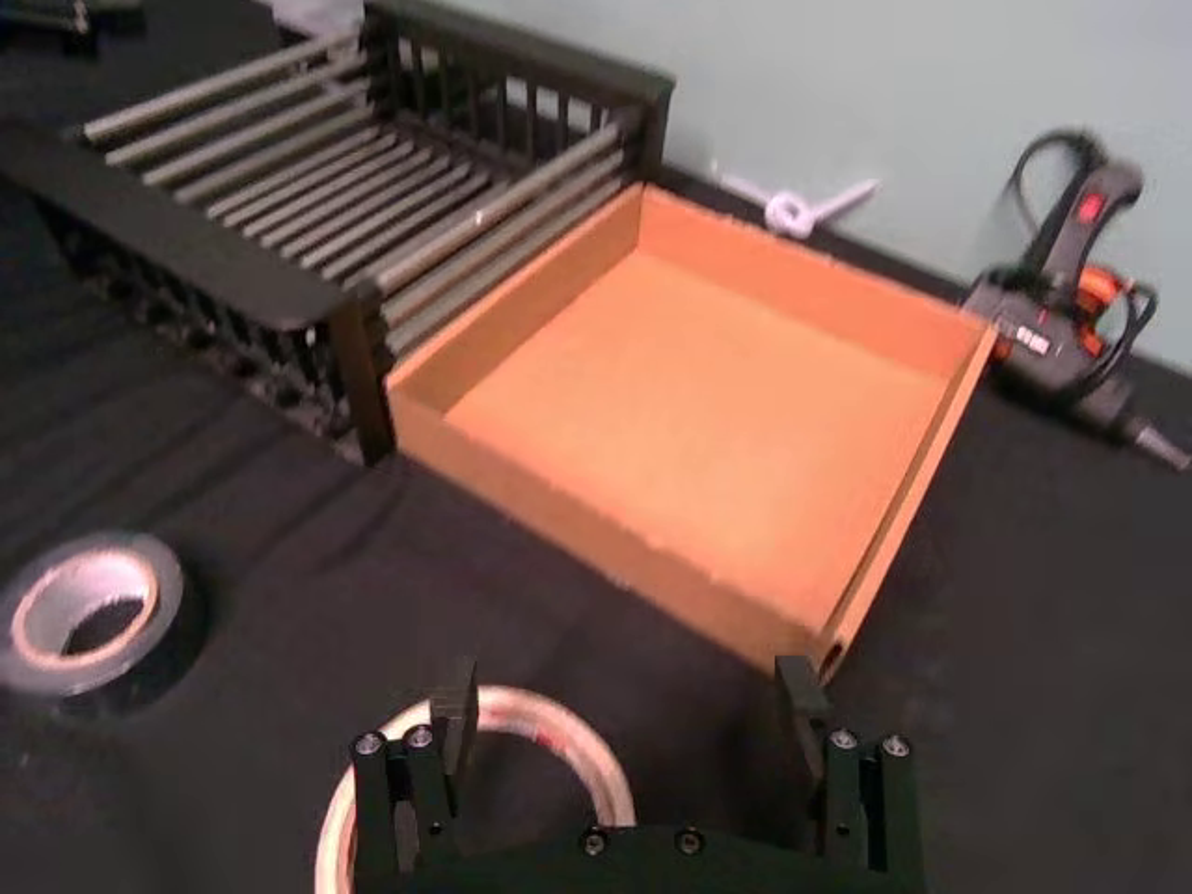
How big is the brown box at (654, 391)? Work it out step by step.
Physical size ≈ 20.1 cm
Endpoints: (474, 306), (912, 513)
Apparent size = √((912 − 474)² + (513 − 306)²) = 484 px
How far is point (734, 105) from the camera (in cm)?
45.6
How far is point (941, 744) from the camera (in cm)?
24.9
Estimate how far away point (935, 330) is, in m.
0.36
